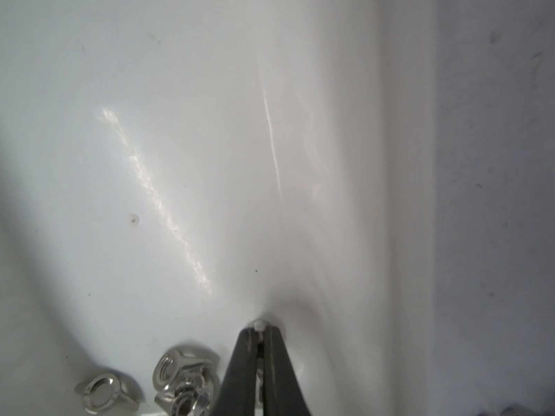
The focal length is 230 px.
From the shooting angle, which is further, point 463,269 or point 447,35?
point 463,269

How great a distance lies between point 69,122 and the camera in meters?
0.08

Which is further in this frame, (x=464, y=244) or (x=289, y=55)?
(x=464, y=244)

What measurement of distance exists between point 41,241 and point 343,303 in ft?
0.44

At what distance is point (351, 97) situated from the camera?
0.09 meters

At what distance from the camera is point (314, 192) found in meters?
0.10

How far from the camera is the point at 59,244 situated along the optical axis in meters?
0.09

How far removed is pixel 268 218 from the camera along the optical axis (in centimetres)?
9.7

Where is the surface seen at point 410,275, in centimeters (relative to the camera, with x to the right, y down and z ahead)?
(5.8, 2.8, 10.7)

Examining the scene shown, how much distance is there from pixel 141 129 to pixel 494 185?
13.7 centimetres

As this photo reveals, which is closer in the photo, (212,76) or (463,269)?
(212,76)

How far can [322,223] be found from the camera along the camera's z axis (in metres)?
0.10

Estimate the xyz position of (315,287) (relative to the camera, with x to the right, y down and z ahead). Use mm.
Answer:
(17, 34, 107)

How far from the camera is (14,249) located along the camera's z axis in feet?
0.30

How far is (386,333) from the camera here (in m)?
0.12

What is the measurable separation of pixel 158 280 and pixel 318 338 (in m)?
0.08

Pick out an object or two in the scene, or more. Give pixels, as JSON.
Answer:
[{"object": "wing nut", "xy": [258, 325]}]

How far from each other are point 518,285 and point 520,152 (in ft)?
0.18
